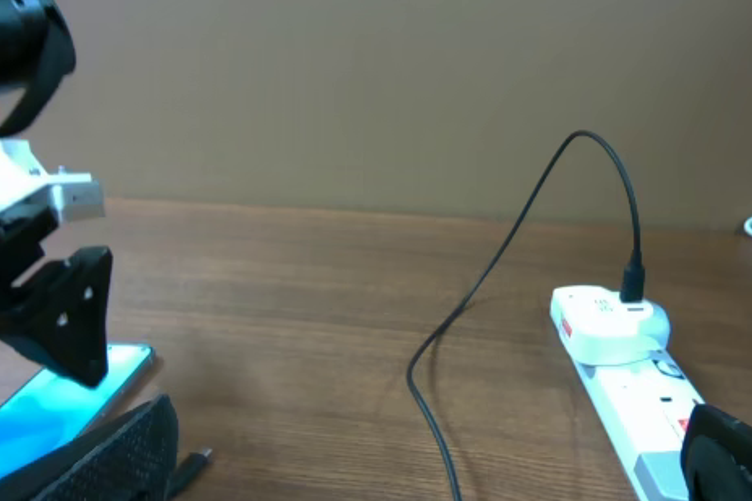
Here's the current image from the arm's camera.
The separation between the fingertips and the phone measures 0.350 m.
